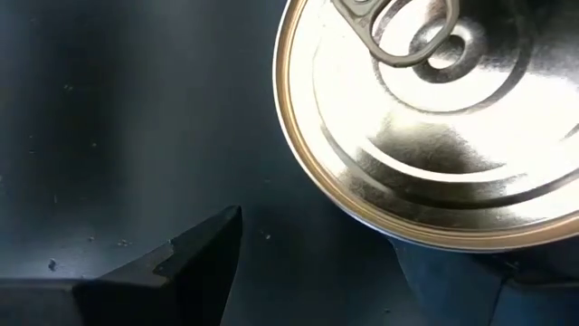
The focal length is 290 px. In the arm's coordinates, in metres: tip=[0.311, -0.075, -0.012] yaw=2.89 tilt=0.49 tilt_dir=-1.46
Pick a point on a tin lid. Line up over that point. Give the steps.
Tin lid: at (435, 143)
Going straight down, the gripper lands at: (319, 217)
Gap right in the image ≈ 0.039 m
Gap up in the image ≈ 0.025 m
Image right, in the arm's axes = (cos(yaw), sin(yaw)) = (cos(2.89), sin(2.89)) = (-0.969, 0.249)
Image up, in the arm's axes = (-sin(yaw), cos(yaw)) = (-0.249, -0.969)
Move = gap right × image right + gap up × image up = 0.039 × (-0.969, 0.249) + 0.025 × (-0.249, -0.969) = (-0.044, -0.015) m
Goal = tip + move = (0.311, -0.075) + (-0.044, -0.015) = (0.267, -0.090) m
Distance to move = √((-0.044)² + (-0.015)²) = 0.046 m
Lined up before moving (within 0.02 m)? 0.046 ≥ 0.02, so no
